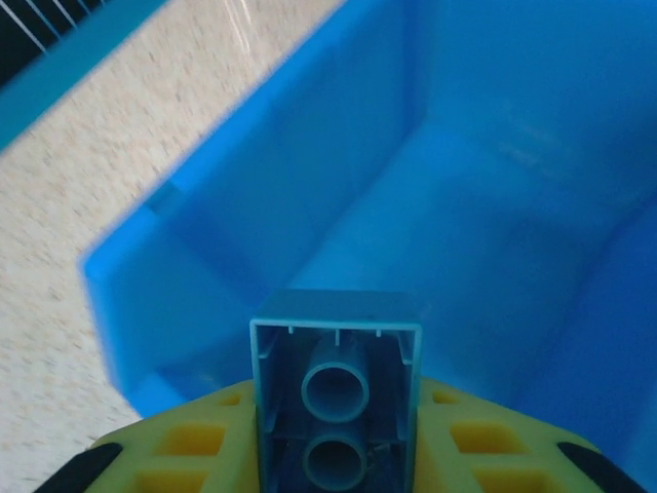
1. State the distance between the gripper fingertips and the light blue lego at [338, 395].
0.5 inches
